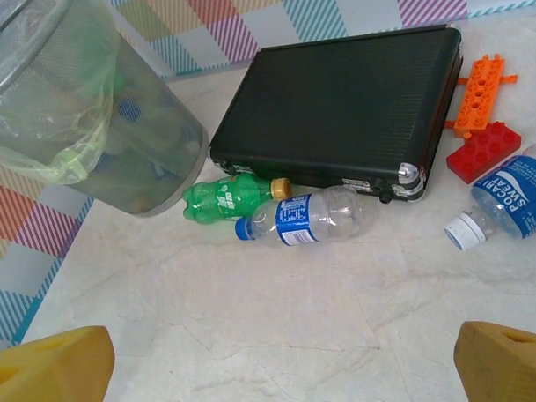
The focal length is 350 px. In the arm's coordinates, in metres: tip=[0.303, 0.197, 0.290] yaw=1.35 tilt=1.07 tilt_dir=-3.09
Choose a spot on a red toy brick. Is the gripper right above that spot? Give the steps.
Red toy brick: pixel (489, 145)
Spot straight below the gripper: (422, 397)
Gap right in the image: about 0.115 m
Gap up in the image: about 0.221 m
Image right, in the arm's axes = (cos(yaw), sin(yaw)) = (cos(1.35), sin(1.35)) = (0.219, 0.976)
Image up, in the arm's axes = (-sin(yaw), cos(yaw)) = (-0.976, 0.219)
Move = gap right * image right + gap up * image up = 0.115 * (0.219, 0.976) + 0.221 * (-0.976, 0.219) = (-0.191, 0.161) m
Goal = tip + move = (0.303, 0.197) + (-0.191, 0.161) = (0.112, 0.358) m
Distance to move = sqrt((-0.191)^2 + 0.161^2) = 0.250 m
Lined up (within 0.02 m)? 0.250 >= 0.02, so no
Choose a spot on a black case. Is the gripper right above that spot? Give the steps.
Black case: pixel (348, 110)
Spot straight below the gripper: (422, 397)
Gap right in the image: about -0.010 m
Gap up in the image: about 0.293 m
Image right, in the arm's axes = (cos(yaw), sin(yaw)) = (cos(1.35), sin(1.35)) = (0.219, 0.976)
Image up, in the arm's axes = (-sin(yaw), cos(yaw)) = (-0.976, 0.219)
Move = gap right * image right + gap up * image up = -0.010 * (0.219, 0.976) + 0.293 * (-0.976, 0.219) = (-0.288, 0.054) m
Goal = tip + move = (0.303, 0.197) + (-0.288, 0.054) = (0.015, 0.251) m
Distance to move = sqrt((-0.288)^2 + 0.054^2) = 0.293 m
Lined up (within 0.02 m)? 0.293 >= 0.02, so no
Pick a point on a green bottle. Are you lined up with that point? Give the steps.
Green bottle: pixel (227, 198)
Spot straight below the gripper: (422, 397)
Gap right in the image: about -0.184 m
Gap up in the image: about 0.230 m
Image right, in the arm's axes = (cos(yaw), sin(yaw)) = (cos(1.35), sin(1.35)) = (0.219, 0.976)
Image up, in the arm's axes = (-sin(yaw), cos(yaw)) = (-0.976, 0.219)
Move = gap right * image right + gap up * image up = -0.184 * (0.219, 0.976) + 0.230 * (-0.976, 0.219) = (-0.265, -0.129) m
Goal = tip + move = (0.303, 0.197) + (-0.265, -0.129) = (0.038, 0.068) m
Distance to move = sqrt((-0.265)^2 + (-0.129)^2) = 0.295 m
Lined up (within 0.02 m)? 0.295 >= 0.02, so no
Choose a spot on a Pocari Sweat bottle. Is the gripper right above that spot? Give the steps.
Pocari Sweat bottle: pixel (519, 197)
Spot straight below the gripper: (422, 397)
Gap right in the image: about 0.113 m
Gap up in the image: about 0.136 m
Image right, in the arm's axes = (cos(yaw), sin(yaw)) = (cos(1.35), sin(1.35)) = (0.219, 0.976)
Image up, in the arm's axes = (-sin(yaw), cos(yaw)) = (-0.976, 0.219)
Move = gap right * image right + gap up * image up = 0.113 * (0.219, 0.976) + 0.136 * (-0.976, 0.219) = (-0.108, 0.140) m
Goal = tip + move = (0.303, 0.197) + (-0.108, 0.140) = (0.195, 0.337) m
Distance to move = sqrt((-0.108)^2 + 0.140^2) = 0.177 m
Lined up (within 0.02 m)? 0.177 >= 0.02, so no
